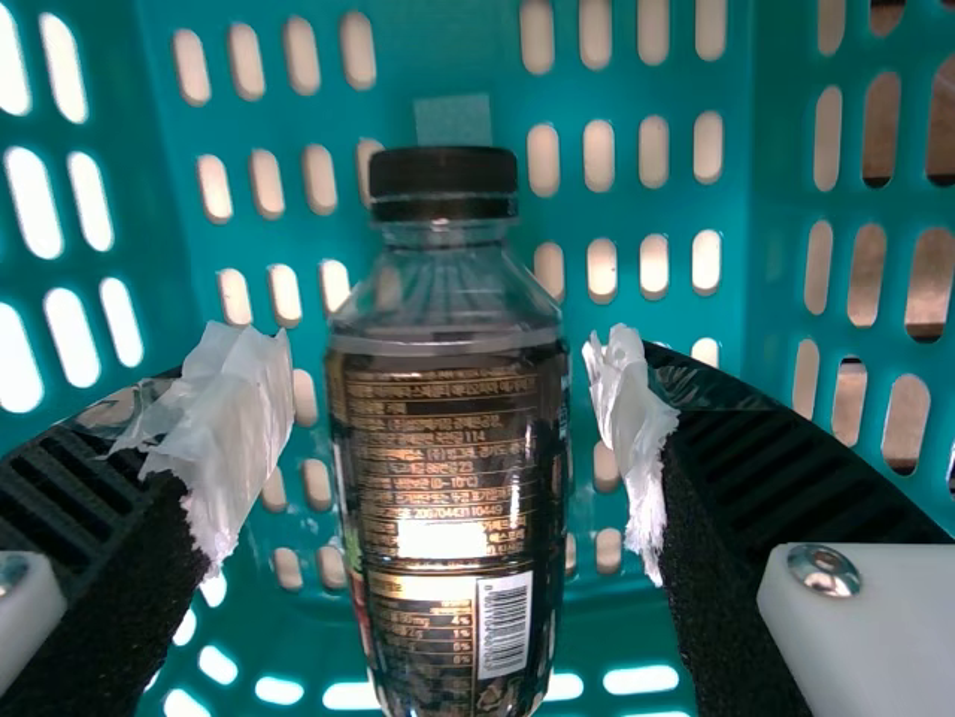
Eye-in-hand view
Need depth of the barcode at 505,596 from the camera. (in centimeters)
Approximately 15.1 cm
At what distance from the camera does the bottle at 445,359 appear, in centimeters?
Approximately 13.5 cm
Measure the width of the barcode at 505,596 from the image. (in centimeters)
Approximately 1.3 cm
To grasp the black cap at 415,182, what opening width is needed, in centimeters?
Approximately 1.6 cm
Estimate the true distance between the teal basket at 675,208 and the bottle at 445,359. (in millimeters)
Approximately 106 mm
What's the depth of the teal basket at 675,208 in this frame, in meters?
Approximately 0.194 m
